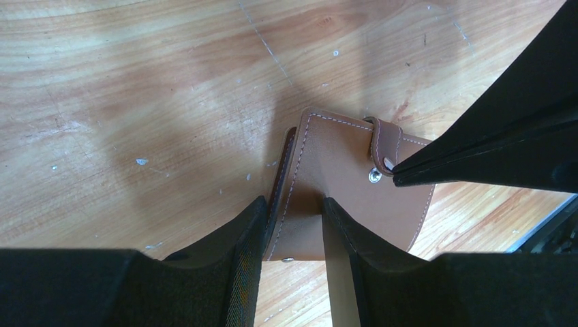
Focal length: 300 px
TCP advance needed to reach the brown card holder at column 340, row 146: 1.9 cm
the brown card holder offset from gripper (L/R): 2.3 cm to the right
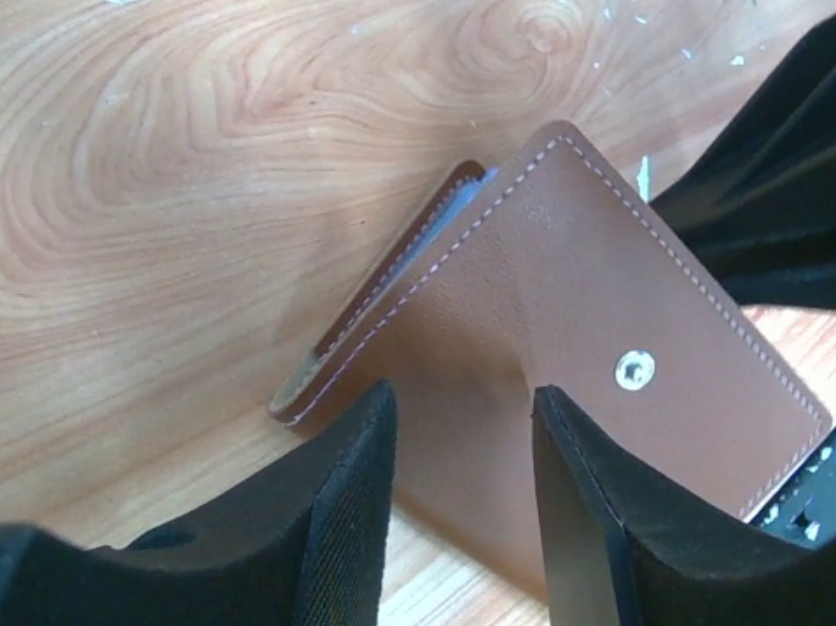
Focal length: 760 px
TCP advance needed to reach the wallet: 1.8 cm
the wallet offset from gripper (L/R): 1.5 cm to the right
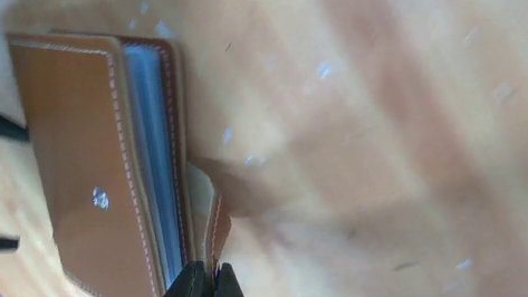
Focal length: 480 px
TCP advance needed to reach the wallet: 1.8 cm
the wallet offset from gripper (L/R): 2.3 cm to the left
